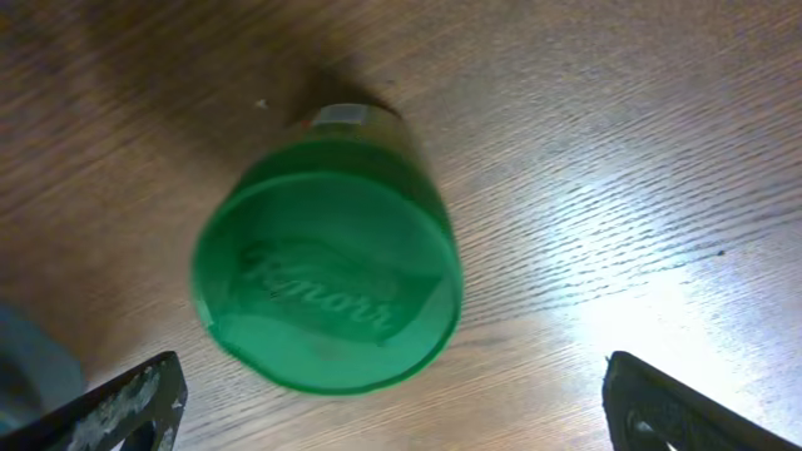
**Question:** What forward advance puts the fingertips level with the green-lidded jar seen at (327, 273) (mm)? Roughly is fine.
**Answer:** 10 millimetres

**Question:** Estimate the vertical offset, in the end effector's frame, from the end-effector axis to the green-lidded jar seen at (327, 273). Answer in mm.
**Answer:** up by 21 millimetres

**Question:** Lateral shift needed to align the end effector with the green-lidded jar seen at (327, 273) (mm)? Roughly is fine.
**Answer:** left by 16 millimetres

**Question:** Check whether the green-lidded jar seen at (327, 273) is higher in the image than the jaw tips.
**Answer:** yes

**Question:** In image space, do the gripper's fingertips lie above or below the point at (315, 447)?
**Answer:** above

